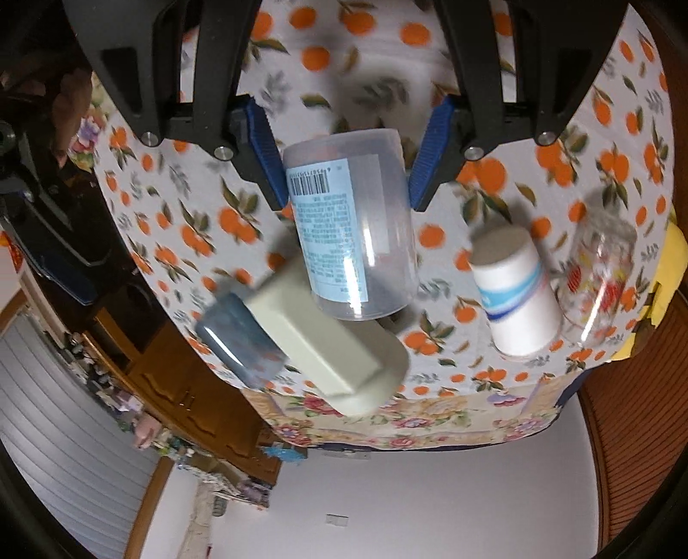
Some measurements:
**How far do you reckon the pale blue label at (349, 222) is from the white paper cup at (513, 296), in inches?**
5.0in

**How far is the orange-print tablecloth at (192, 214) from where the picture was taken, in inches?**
9.1in

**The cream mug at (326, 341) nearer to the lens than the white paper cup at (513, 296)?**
Nope

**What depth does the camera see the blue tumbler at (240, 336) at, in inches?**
9.9in

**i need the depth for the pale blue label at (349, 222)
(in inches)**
3.9in

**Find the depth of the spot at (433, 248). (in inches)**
8.1in

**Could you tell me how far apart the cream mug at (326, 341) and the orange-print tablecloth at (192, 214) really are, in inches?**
7.2in

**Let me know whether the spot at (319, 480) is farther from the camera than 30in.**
Yep

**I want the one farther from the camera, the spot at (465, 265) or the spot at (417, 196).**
The spot at (465, 265)

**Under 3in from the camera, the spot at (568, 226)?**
Nope

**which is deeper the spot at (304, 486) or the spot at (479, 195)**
The spot at (304, 486)

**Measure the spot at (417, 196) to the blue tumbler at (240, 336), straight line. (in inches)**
8.9in

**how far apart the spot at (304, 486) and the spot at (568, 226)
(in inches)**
93.1in

